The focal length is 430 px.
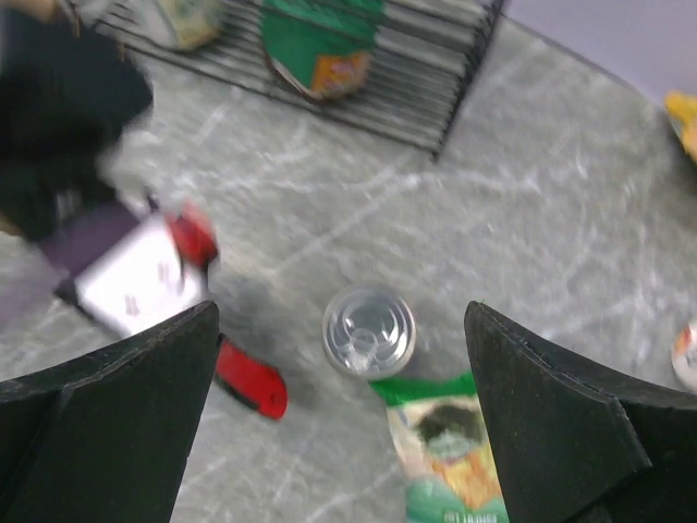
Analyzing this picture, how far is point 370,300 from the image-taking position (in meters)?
0.339

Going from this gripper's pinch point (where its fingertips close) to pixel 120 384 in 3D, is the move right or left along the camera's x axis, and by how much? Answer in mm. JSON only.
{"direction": "left", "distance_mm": 43}

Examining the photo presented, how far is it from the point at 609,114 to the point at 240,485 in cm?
59.3

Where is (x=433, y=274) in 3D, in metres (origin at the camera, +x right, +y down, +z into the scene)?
(0.083, 0.016, 0.460)

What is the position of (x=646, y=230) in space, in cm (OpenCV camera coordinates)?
(33.6, -3.3, 49.2)

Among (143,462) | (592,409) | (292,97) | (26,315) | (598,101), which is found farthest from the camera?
(598,101)

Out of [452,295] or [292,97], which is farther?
[292,97]

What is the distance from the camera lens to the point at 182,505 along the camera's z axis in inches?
15.19

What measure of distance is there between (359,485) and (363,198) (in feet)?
0.953

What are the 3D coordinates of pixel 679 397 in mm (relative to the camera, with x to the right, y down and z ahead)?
(54, 23, 71)

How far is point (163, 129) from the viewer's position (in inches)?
19.05

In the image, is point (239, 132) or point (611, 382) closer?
point (611, 382)

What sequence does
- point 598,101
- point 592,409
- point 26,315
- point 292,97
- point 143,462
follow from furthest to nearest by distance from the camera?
point 598,101 > point 292,97 > point 26,315 > point 143,462 > point 592,409

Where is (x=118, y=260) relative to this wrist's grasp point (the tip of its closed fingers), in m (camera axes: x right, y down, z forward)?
(-0.105, -0.018, 0.048)

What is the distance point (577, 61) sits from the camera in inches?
21.63

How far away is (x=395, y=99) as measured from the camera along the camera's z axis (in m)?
0.512

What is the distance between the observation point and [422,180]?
19.24 inches

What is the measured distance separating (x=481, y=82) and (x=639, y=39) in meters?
0.181

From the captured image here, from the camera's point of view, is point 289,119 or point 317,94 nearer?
point 317,94

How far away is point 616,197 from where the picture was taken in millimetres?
501

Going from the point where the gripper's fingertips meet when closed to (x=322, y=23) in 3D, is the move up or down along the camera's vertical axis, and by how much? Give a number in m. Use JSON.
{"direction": "up", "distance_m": 0.231}

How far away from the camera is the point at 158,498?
0.104m

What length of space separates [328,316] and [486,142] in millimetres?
309

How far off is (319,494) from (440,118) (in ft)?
1.397

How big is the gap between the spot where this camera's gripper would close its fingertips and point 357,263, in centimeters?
30.9

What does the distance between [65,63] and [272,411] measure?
0.280 meters

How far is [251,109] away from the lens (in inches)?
19.61
